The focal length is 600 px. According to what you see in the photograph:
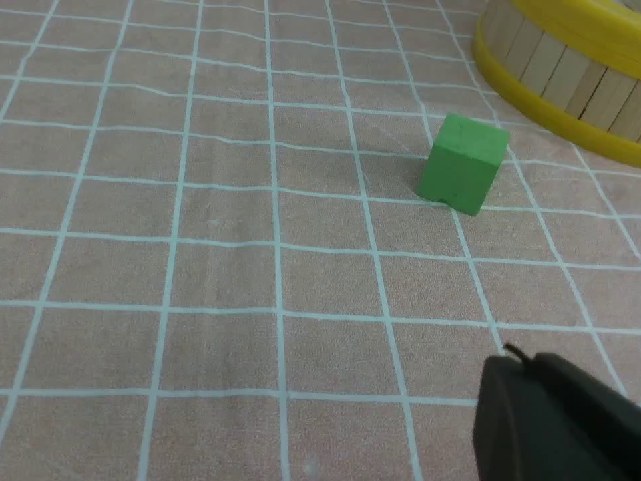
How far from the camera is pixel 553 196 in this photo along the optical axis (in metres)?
0.351

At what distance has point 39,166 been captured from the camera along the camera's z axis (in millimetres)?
293

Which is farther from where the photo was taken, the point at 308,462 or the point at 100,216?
the point at 100,216

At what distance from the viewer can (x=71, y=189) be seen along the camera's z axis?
0.286 metres

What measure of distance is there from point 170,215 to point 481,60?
0.873 ft

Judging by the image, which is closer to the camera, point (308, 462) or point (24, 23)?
point (308, 462)

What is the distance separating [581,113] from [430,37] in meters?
0.138

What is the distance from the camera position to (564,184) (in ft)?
1.186

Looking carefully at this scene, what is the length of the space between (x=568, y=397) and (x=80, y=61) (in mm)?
349

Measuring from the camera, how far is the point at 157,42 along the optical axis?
395 mm

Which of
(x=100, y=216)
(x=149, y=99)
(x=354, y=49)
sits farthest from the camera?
(x=354, y=49)

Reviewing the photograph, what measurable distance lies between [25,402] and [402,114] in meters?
0.274

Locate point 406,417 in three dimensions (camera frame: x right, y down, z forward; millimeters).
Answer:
(33, 67, 231)

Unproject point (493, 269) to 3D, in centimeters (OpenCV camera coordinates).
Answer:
(8.4, 1.4, 29.8)

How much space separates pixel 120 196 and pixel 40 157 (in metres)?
0.049

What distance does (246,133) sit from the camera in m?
0.343

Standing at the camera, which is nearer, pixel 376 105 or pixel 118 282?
pixel 118 282

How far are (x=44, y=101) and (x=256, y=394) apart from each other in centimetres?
21.4

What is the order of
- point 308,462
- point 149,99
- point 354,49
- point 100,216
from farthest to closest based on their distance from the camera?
point 354,49
point 149,99
point 100,216
point 308,462

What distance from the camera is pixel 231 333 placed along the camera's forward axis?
244 millimetres

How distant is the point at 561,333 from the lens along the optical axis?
0.277 metres

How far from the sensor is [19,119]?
315 millimetres

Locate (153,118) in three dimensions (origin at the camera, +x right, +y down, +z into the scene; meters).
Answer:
(-0.094, -0.069, 0.337)
